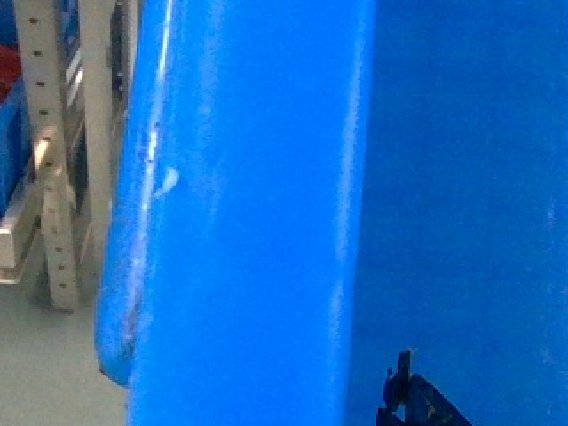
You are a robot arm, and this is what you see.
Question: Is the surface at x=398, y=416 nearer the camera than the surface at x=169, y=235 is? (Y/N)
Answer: N

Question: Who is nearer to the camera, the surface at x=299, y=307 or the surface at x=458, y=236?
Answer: surface at x=299, y=307

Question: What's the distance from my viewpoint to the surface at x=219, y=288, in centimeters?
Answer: 6.2

